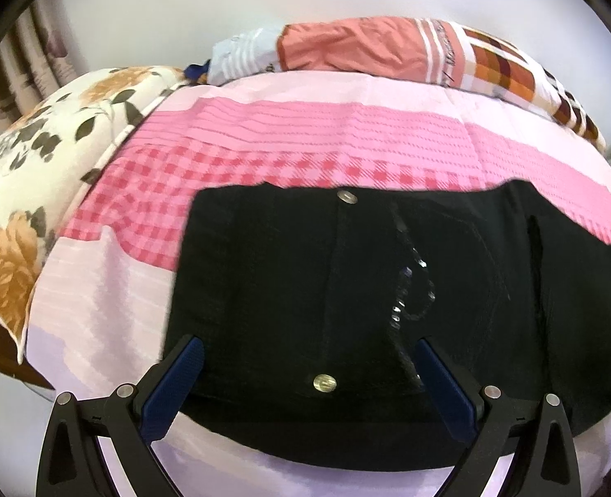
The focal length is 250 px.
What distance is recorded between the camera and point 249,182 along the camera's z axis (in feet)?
0.801

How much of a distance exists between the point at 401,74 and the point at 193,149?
389 mm

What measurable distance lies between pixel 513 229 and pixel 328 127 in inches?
9.24

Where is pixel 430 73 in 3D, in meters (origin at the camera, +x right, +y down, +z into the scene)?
(0.233, -0.334, 0.347)

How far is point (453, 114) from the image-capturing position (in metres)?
0.299

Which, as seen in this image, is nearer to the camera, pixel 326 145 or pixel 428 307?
pixel 428 307

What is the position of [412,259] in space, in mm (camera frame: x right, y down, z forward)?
(66, 6, 146)

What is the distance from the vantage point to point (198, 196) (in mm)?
165

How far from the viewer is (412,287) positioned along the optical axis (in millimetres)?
141

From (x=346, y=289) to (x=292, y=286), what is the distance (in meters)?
0.030

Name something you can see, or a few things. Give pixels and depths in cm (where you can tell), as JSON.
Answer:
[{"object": "patchwork pillow", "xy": [389, 54], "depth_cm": 34.9}, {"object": "floral pillow", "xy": [39, 182]}]

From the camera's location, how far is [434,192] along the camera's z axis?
7.12 inches

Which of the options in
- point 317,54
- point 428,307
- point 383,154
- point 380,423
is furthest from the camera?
point 317,54

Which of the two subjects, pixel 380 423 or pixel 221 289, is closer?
pixel 380 423

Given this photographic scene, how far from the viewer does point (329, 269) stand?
0.143 m

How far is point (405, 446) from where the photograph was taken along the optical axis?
0.325 ft

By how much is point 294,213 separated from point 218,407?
12.3cm

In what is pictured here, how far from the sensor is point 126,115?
1.075ft
